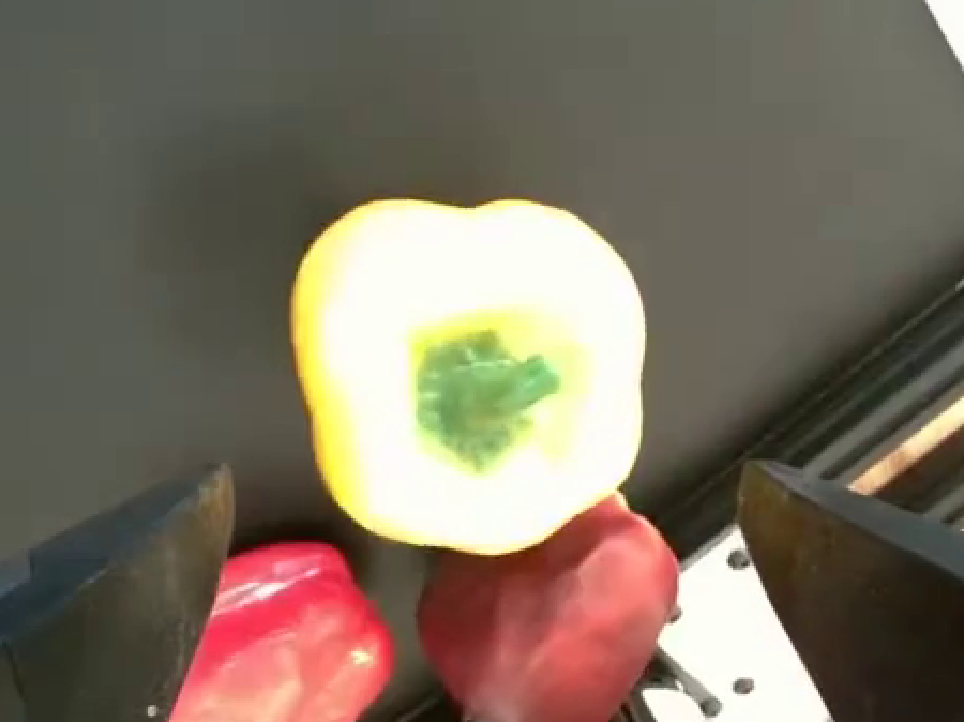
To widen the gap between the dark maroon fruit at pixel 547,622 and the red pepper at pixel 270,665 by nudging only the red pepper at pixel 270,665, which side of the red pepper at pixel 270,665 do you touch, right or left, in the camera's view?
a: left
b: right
b
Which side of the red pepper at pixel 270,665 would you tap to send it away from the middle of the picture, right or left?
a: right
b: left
a
